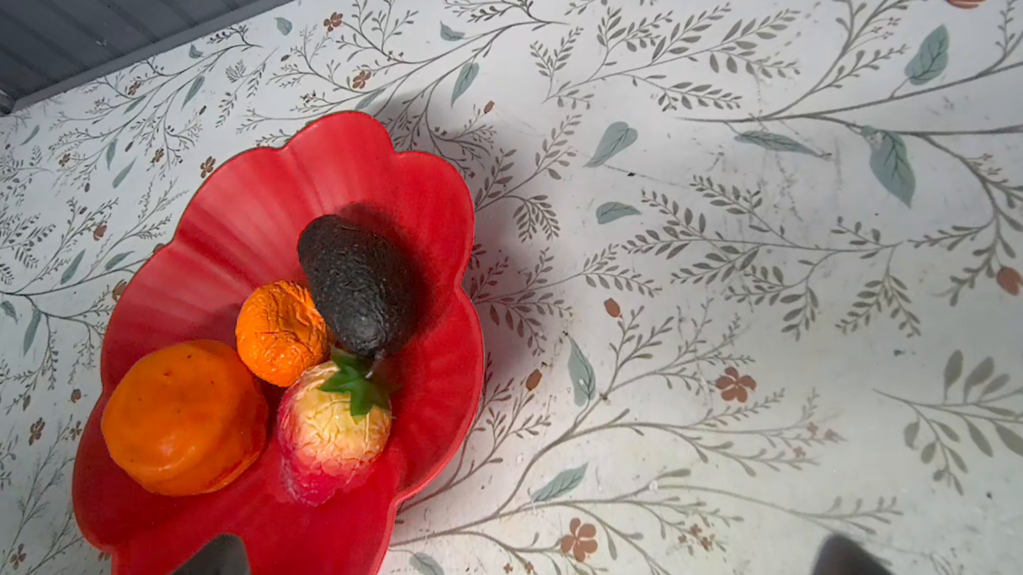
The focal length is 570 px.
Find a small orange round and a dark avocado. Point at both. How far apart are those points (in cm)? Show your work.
Small orange round: pixel (188, 410), depth: about 27.8 cm
Dark avocado: pixel (362, 276), depth: about 27.9 cm
Offset in the image plane: about 10.5 cm
Depth offset = 27.9 - 27.8 = 0.1 cm
Distance = sqrt(offset in the image plane^2 + depth offset^2) = sqrt(10.5^2 + 0.1^2) = 10.5 cm
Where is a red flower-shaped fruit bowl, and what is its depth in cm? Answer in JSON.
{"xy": [317, 550], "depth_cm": 26.6}
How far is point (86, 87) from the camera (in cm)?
57.6
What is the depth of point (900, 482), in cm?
20.6
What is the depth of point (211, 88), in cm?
48.5
